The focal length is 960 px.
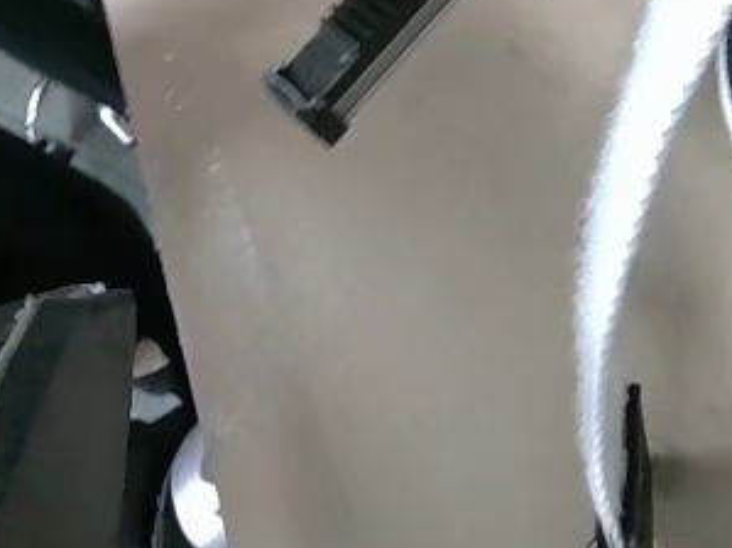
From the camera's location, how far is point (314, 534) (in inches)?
7.27

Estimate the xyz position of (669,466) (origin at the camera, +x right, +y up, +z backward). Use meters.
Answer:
(0.044, -0.028, -0.141)

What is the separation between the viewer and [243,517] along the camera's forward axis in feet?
0.647

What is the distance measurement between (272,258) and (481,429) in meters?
0.070

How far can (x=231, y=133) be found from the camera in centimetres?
24.0

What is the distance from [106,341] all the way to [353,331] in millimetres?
109

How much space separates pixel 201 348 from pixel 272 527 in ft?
0.159

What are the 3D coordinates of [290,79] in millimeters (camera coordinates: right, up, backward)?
(-12, 30, -145)

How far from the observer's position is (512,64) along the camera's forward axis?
0.187 m

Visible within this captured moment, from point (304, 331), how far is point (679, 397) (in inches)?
3.33

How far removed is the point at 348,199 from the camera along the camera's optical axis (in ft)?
0.679

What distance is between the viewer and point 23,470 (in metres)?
0.068

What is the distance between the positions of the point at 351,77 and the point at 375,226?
2.35 inches

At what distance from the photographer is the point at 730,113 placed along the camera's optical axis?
5.06 inches

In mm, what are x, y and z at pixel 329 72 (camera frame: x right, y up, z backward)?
(-6, 30, -143)

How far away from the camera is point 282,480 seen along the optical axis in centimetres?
19.3

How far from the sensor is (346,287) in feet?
0.655
